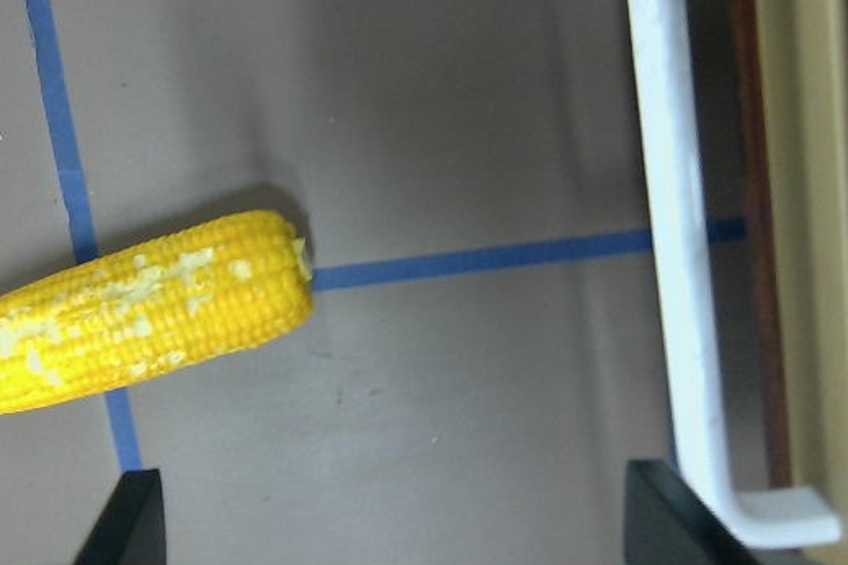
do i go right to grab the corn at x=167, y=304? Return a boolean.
False
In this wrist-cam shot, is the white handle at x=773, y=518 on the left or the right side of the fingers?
For the white handle at x=773, y=518, it's right.
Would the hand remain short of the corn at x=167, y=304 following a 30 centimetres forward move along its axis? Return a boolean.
False
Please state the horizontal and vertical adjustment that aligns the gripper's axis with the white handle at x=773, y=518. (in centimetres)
Move 9.9 centimetres right and 2.3 centimetres down.
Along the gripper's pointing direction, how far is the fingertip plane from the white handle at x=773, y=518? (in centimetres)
Around 2.6 centimetres forward.
